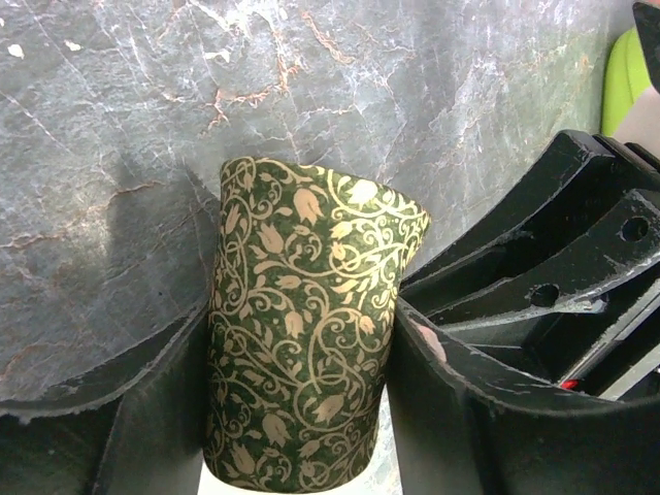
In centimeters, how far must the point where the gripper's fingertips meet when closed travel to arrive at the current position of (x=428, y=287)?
6.1

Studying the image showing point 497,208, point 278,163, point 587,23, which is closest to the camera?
point 278,163

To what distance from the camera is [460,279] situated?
18.2 cm

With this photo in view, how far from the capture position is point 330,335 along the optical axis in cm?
10.3

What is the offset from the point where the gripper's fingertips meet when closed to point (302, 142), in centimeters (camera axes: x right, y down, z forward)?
(0.0, -6.0, 2.5)

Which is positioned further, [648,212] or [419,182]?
[419,182]

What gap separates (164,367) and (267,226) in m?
0.04

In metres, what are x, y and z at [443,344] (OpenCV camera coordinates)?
(0.026, 0.022, 0.102)

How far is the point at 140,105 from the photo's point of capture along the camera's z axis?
126mm

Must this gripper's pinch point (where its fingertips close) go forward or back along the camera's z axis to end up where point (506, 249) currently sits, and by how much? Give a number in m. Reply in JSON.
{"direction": "forward", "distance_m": 0.028}

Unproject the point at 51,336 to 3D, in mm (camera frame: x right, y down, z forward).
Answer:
(-75, 24, 115)

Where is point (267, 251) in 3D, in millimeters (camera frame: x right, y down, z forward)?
(-14, 1, 102)

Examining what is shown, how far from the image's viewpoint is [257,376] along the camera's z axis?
10.3 cm

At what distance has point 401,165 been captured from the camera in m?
0.22

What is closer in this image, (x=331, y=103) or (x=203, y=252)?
(x=203, y=252)

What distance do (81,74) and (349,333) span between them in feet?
0.32

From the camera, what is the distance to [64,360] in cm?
11.8

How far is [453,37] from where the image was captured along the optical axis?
24.6cm

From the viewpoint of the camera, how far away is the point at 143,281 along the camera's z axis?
0.13 m

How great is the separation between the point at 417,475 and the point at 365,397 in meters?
0.02

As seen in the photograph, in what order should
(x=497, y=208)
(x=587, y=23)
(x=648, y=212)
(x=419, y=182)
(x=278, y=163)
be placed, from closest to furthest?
1. (x=278, y=163)
2. (x=648, y=212)
3. (x=497, y=208)
4. (x=419, y=182)
5. (x=587, y=23)

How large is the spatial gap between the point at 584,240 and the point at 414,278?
61 millimetres

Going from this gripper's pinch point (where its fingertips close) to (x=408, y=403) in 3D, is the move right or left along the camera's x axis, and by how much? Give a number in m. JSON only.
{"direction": "right", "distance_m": 0.027}

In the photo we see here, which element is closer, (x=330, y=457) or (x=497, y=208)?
(x=330, y=457)

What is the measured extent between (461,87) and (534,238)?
0.12 m

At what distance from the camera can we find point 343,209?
3.99 inches

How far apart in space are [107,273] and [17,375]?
0.112 ft
